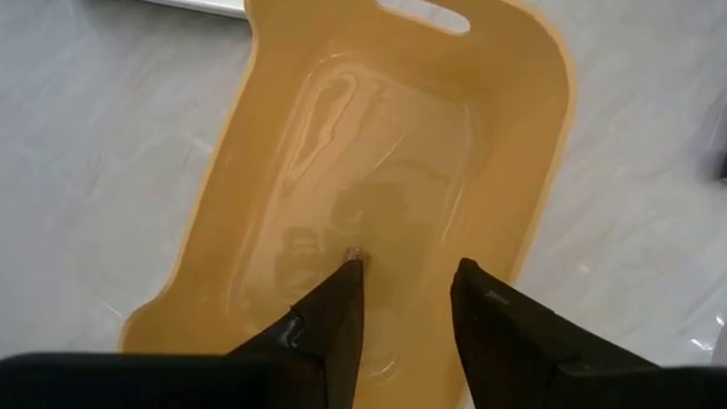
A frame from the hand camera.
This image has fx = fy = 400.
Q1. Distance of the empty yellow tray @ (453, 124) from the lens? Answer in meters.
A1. approximately 0.171m

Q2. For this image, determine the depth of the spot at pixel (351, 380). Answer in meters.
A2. approximately 0.084m

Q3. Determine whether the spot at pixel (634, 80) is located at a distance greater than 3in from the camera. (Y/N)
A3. Y

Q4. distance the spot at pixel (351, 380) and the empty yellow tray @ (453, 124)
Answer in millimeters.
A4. approximately 120mm

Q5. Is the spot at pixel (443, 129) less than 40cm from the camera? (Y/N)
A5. Y

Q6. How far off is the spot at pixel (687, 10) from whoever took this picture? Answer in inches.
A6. approximately 6.8in

